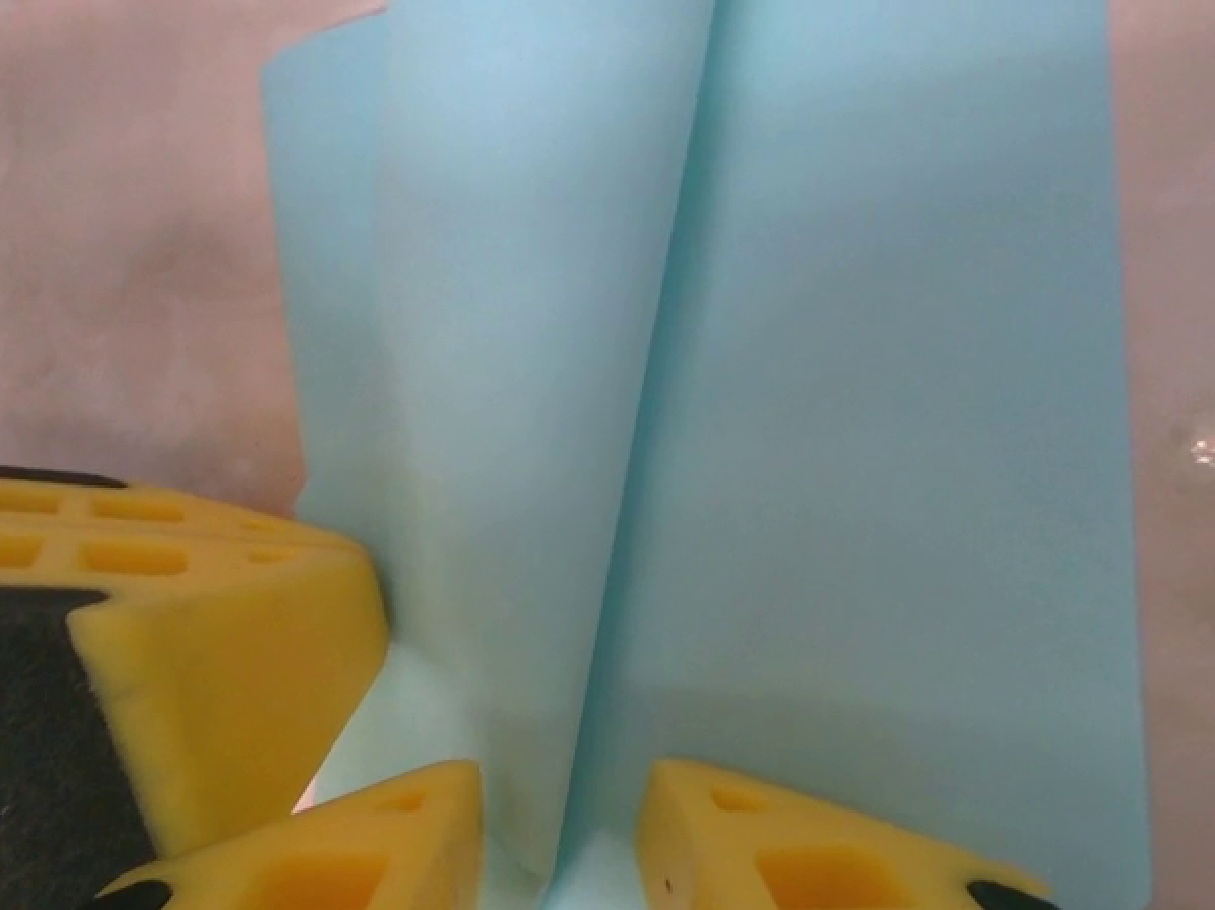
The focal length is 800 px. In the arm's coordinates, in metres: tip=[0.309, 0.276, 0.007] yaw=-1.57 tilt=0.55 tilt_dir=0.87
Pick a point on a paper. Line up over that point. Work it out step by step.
Paper: at (730, 407)
Spot straight below the gripper: (573, 797)
Offset right in the image ~ 0.017 m
Offset up in the image ~ 0.045 m
Image right, in the arm's axes = (cos(yaw), sin(yaw)) = (cos(-1.57), sin(-1.57)) = (0.001, -1.000)
Image up, in the arm's axes = (-sin(yaw), cos(yaw)) = (1.000, 0.001)
Move = offset right * image right + offset up * image up = 0.017 * (0.001, -1.000) + 0.045 * (1.000, 0.001) = (0.045, -0.017) m
New position = tip + move = (0.309, 0.276) + (0.045, -0.017) = (0.354, 0.259) m
Distance to move = sqrt(0.045**2 + (-0.017)**2) = 0.048 m
Lined up before moving (within 0.02 m)? 0.048 >= 0.02, so no
